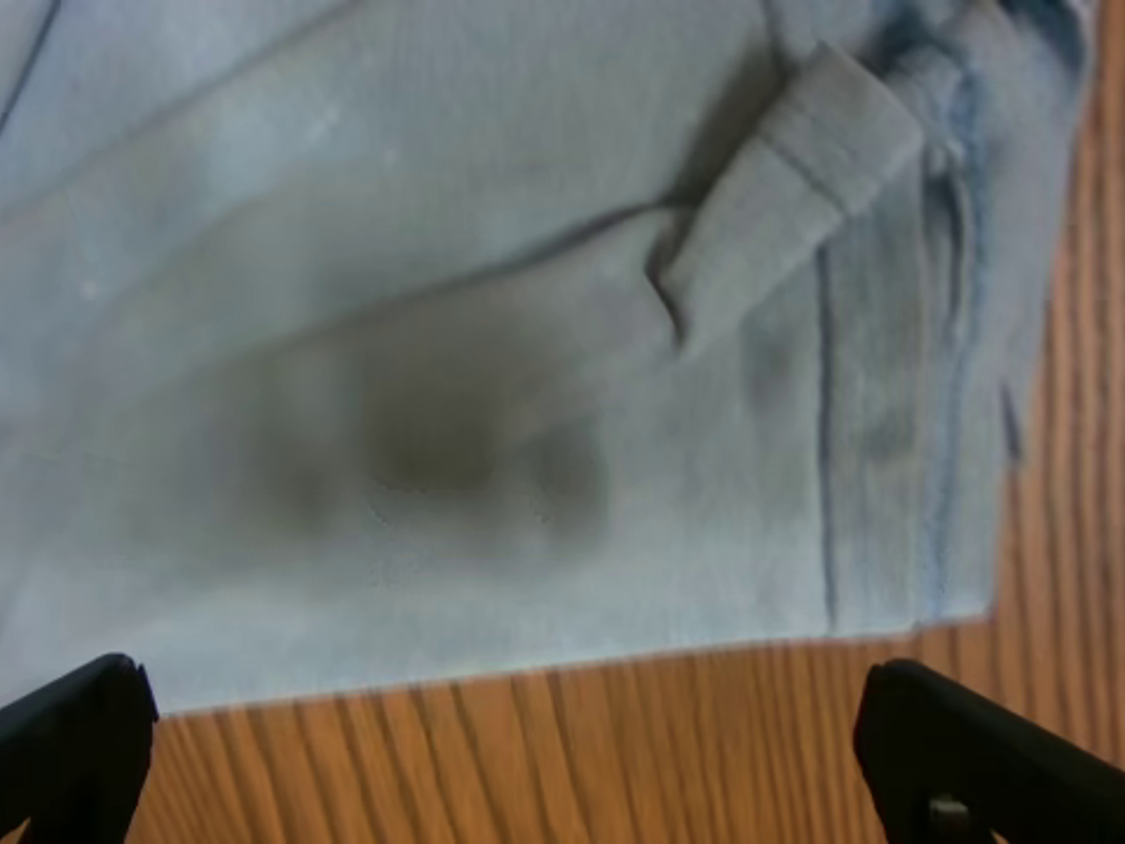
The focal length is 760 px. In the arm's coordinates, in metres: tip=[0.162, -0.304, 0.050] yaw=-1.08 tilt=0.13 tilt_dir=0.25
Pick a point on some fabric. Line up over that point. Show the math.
Fabric: at (481, 364)
Spot straight below the gripper: (496, 506)
Gap right in the picture ≈ -0.003 m
Gap up in the picture ≈ 0.029 m
Picture right, in the arm's axes = (cos(yaw), sin(yaw)) = (cos(-1.08), sin(-1.08)) = (0.471, -0.882)
Picture up, in the arm's axes = (-sin(yaw), cos(yaw)) = (0.882, 0.471)
Move = gap right × picture right + gap up × picture up = -0.003 × (0.471, -0.882) + 0.029 × (0.882, 0.471) = (0.024, 0.016) m
New position = tip + move = (0.162, -0.304) + (0.024, 0.016) = (0.186, -0.288) m
Distance to move = √(0.024² + 0.016²) = 0.029 m
Lined up before moving (within 0.02 m)? 0.029 ≥ 0.02, so no
